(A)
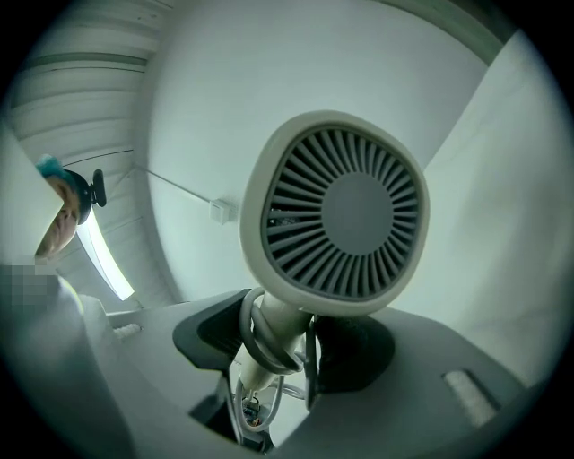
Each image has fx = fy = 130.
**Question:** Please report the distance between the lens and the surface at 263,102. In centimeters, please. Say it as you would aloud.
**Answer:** thirty-three centimetres

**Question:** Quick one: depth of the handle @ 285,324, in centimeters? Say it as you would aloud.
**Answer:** eight centimetres

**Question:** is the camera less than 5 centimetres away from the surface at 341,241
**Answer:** no

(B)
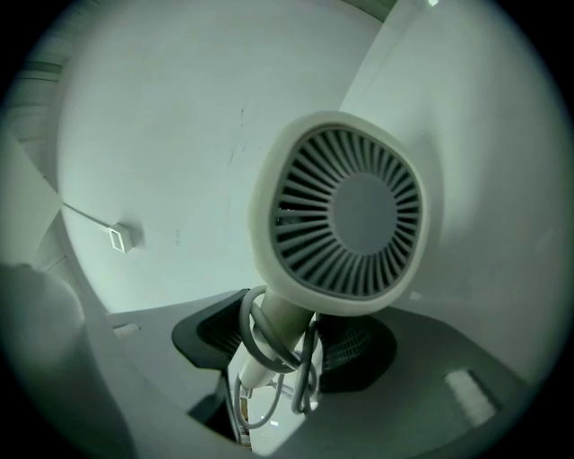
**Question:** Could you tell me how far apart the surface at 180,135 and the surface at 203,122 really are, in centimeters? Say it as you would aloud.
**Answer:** seven centimetres

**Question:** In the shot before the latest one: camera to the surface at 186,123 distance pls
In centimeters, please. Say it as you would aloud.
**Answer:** forty-three centimetres

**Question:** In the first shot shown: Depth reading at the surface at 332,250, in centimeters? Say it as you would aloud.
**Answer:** six centimetres

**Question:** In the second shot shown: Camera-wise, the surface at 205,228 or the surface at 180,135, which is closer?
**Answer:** the surface at 180,135

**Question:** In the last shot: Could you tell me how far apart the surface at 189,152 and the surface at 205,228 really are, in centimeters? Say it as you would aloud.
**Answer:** twenty centimetres

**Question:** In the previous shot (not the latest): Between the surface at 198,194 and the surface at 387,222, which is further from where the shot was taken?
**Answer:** the surface at 198,194

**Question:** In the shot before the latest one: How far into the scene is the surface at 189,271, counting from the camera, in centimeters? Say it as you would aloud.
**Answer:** ninety-nine centimetres

